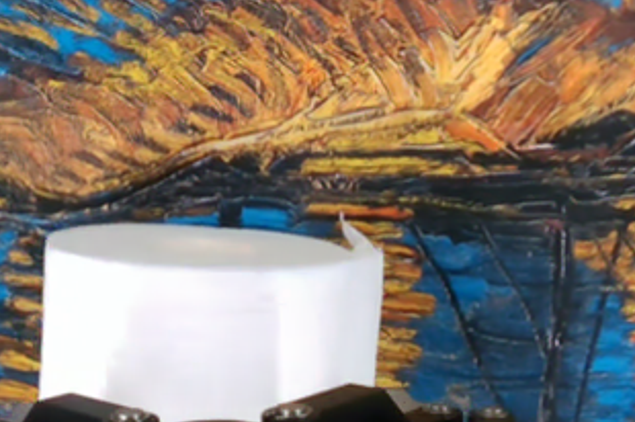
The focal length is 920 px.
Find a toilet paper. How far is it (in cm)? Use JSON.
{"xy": [212, 322], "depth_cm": 28.5}
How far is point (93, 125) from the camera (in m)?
0.377
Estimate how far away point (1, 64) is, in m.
0.377
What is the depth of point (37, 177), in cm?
38.1
